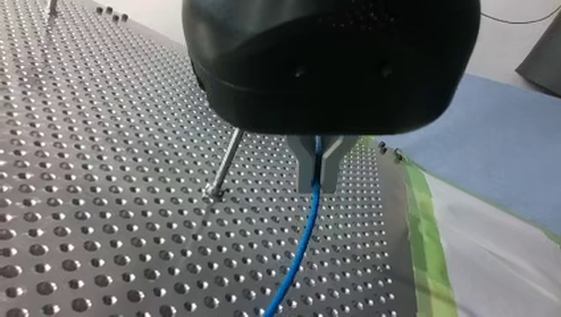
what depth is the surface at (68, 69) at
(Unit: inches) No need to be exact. The depth is 17 in.
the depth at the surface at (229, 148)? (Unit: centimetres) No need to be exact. 33 cm from the camera.
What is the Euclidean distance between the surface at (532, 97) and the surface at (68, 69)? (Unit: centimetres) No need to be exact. Around 108 cm, point to point.
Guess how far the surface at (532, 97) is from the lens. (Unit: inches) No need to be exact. The depth is 41 in.
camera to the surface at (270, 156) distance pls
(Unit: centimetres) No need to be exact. Somewhere near 47 cm.
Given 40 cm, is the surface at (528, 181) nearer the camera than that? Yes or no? No
